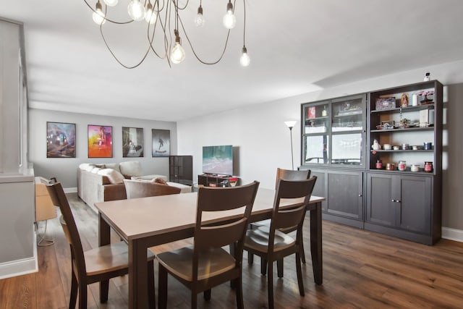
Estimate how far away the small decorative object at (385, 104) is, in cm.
358.8
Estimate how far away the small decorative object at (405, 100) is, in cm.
343.1
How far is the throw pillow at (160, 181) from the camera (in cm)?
367.6
